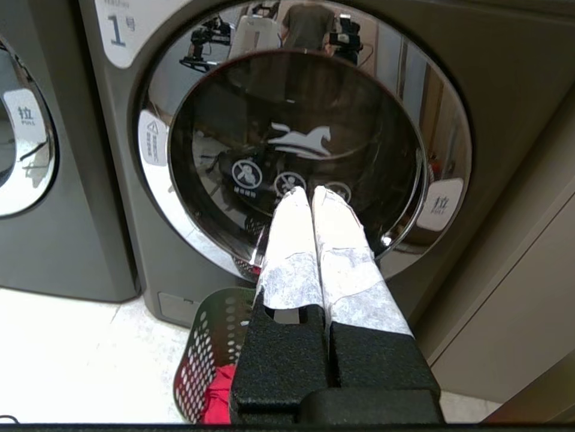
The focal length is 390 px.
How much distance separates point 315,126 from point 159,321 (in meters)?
0.733

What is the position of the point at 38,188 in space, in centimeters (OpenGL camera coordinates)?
(-50.1, 5.6, -77.0)

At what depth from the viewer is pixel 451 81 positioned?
19.77 inches

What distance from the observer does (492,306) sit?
76.2cm

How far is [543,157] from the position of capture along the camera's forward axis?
1.978ft

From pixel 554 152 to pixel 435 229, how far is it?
20.1 centimetres

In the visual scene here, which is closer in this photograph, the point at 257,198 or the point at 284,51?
the point at 284,51

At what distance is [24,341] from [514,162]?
1131mm

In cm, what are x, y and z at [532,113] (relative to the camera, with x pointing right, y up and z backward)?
(32.5, 13.6, -52.6)

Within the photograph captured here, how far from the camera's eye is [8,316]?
994mm

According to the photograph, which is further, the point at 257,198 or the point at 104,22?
the point at 257,198

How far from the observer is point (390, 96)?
525mm

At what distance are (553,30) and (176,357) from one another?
0.968 metres

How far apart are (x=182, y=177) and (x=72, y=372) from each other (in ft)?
1.979

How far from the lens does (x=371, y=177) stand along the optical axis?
618 millimetres

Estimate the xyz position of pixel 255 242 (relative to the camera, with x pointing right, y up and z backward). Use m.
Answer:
(-0.062, -0.051, -0.750)

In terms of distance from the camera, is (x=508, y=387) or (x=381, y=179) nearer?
(x=381, y=179)

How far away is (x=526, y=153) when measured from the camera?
586 mm

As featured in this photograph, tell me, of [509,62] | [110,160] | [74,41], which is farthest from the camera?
[110,160]

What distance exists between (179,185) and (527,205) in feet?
1.892

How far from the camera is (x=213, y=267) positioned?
82.9cm

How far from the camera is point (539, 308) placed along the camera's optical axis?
739mm

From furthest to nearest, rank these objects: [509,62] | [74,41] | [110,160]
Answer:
[110,160] → [74,41] → [509,62]
